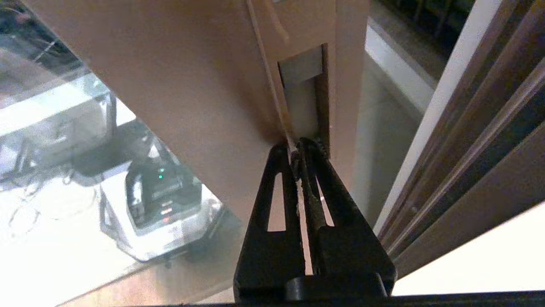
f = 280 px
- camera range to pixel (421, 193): 42.9 centimeters
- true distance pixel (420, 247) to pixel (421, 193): 14.7 centimeters
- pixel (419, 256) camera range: 53.7 centimeters
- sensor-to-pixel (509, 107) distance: 24.3 centimeters
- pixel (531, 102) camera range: 22.7 centimeters
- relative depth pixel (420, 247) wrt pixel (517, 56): 29.6 centimeters
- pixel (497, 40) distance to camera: 22.4 centimeters
